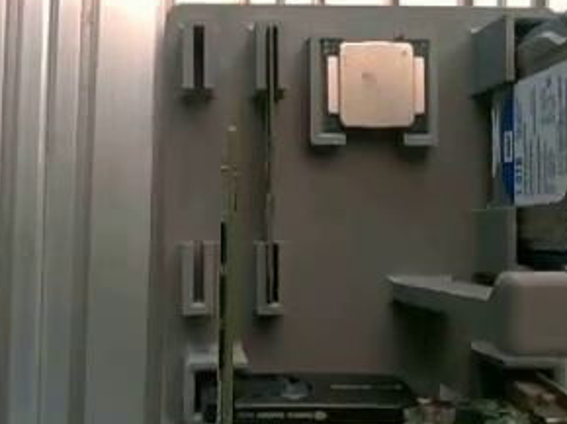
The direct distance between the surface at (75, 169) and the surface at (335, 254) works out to 141 mm.
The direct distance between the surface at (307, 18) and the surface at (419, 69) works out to 63 mm.
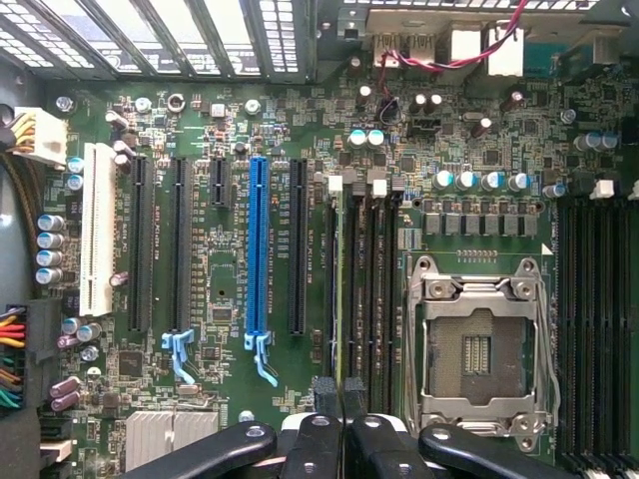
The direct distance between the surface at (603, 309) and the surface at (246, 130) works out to 215 mm.
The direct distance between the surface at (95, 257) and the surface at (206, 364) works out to 78 mm.
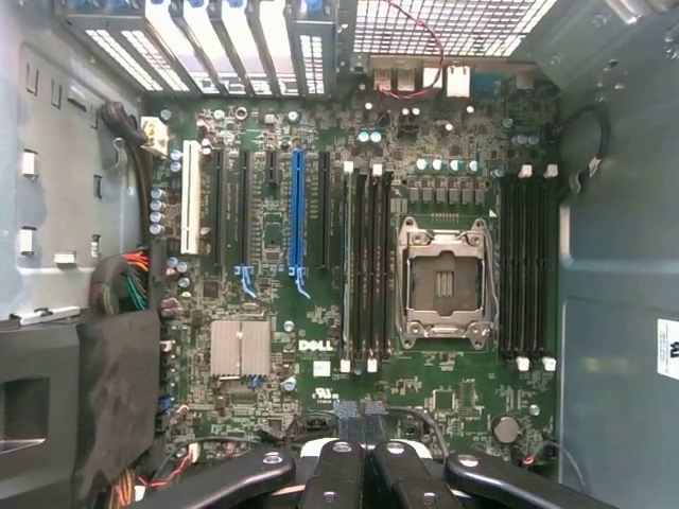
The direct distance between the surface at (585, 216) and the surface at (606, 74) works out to 98 mm.
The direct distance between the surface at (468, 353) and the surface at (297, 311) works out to 140 mm.
